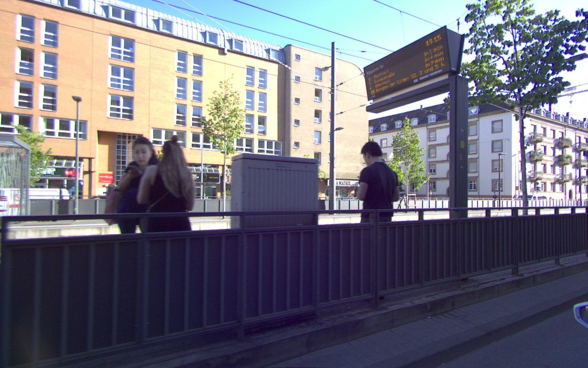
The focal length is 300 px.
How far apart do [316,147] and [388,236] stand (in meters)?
37.3

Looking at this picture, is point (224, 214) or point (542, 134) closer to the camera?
point (224, 214)

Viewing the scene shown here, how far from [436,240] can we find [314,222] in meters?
1.82

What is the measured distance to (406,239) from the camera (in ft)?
10.9

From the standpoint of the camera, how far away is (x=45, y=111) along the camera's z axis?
26.6 m

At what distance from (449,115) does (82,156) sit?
3250 cm

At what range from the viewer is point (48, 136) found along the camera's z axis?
26653 mm

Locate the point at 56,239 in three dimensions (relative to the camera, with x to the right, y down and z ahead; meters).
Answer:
(-6.75, 1.45, 8.49)

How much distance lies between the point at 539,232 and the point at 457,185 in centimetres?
218

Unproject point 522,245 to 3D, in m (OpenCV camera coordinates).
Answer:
(3.50, 0.88, 4.66)

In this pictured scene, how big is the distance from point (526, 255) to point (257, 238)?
6.63m

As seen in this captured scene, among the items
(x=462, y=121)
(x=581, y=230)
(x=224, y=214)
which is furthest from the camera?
(x=581, y=230)

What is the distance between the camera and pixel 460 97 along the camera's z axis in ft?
13.5

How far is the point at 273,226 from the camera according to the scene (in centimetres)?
259

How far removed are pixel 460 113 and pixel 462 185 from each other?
37.2 inches

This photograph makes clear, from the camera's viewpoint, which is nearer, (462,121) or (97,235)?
(462,121)

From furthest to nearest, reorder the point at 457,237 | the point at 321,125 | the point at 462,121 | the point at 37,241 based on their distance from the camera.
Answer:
the point at 321,125
the point at 37,241
the point at 462,121
the point at 457,237

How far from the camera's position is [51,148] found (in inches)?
873

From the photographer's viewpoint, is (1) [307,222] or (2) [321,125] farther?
(2) [321,125]

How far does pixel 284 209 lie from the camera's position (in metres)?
2.63

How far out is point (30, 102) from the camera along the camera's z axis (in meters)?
27.7

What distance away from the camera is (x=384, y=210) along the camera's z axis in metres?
3.14

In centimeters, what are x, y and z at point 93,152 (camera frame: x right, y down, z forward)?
(-1902, -302, 2833)
